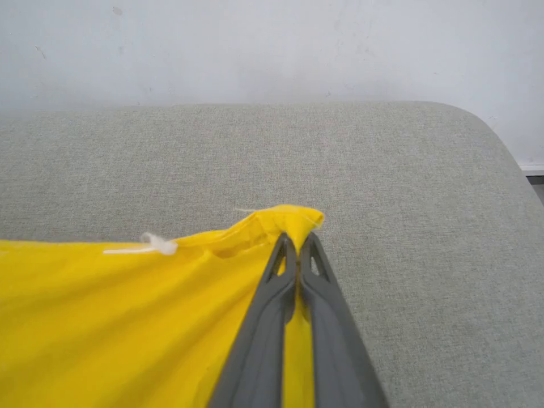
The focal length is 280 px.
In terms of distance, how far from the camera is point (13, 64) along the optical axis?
39.7cm

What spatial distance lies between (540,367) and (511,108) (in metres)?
0.48

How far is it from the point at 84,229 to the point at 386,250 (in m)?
0.23

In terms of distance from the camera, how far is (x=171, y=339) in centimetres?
16.8

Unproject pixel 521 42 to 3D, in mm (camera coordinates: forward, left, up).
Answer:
(356, -358, 233)

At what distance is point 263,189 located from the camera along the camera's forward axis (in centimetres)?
24.4

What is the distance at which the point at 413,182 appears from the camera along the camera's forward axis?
24.9cm

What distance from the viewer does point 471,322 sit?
18.4cm

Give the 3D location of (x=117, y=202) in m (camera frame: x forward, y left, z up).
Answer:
(0.240, 0.126, 0.001)

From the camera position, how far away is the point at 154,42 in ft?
1.23

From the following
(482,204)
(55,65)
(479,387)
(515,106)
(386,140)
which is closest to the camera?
(479,387)

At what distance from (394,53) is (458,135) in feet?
0.55

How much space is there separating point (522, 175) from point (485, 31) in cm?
22.4

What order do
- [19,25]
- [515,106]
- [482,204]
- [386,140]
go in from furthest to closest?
[515,106] > [19,25] > [386,140] > [482,204]

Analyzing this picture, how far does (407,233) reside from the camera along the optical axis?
21.9cm

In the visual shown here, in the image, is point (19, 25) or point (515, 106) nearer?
point (19, 25)

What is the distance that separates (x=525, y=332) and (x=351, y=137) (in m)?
0.22

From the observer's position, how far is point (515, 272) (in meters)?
0.20

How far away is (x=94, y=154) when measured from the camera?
10.75 inches

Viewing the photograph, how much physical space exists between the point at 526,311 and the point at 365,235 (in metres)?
0.13

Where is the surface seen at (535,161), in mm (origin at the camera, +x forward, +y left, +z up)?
(584, -615, 100)

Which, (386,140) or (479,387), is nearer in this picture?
(479,387)

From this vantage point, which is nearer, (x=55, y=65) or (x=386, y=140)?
(x=386, y=140)
